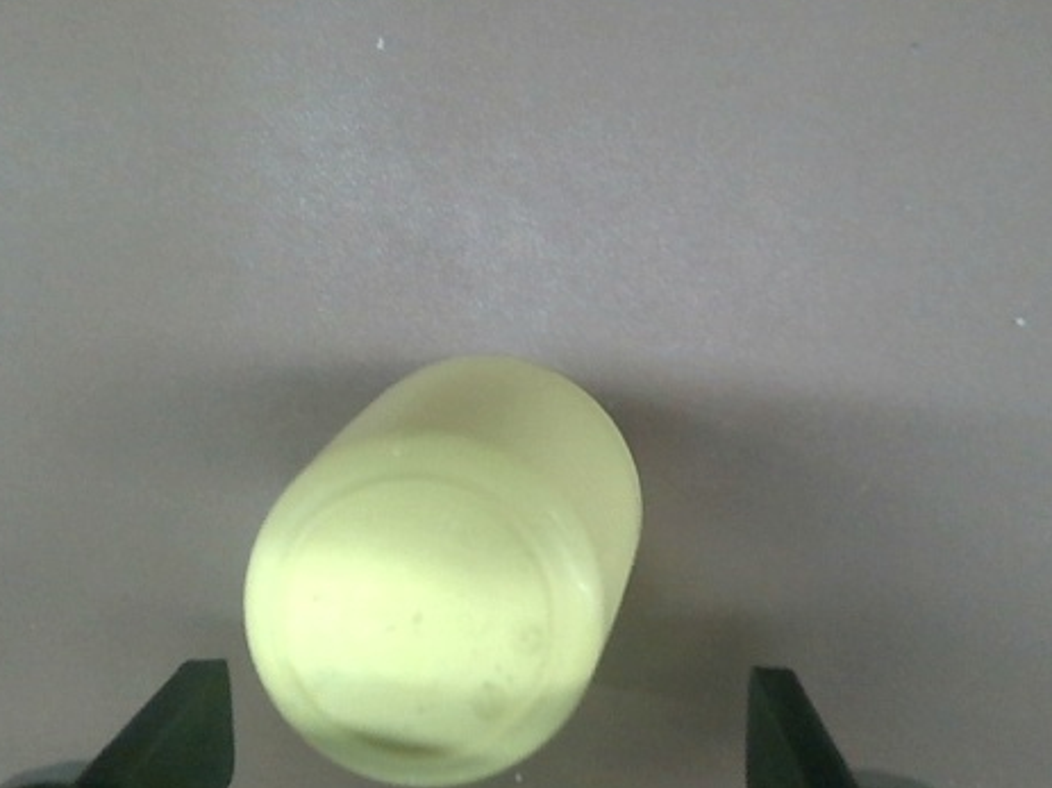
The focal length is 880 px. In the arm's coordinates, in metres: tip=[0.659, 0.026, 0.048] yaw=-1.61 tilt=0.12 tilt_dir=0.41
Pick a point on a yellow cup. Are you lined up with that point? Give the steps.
Yellow cup: pixel (441, 571)
Where the gripper would land: (497, 689)
Offset right in the image ~ -0.004 m
Offset up in the image ~ 0.031 m
Image right, in the arm's axes = (cos(yaw), sin(yaw)) = (cos(-1.61), sin(-1.61)) = (-0.039, -0.999)
Image up, in the arm's axes = (-sin(yaw), cos(yaw)) = (0.999, -0.039)
Move = offset right * image right + offset up * image up = -0.004 * (-0.039, -0.999) + 0.031 * (0.999, -0.039) = (0.031, 0.003) m
New position = tip + move = (0.659, 0.026) + (0.031, 0.003) = (0.690, 0.029) m
Length of the move = sqrt(0.031**2 + 0.003**2) = 0.031 m
Lined up (within 0.02 m)? 0.031 >= 0.02, so no
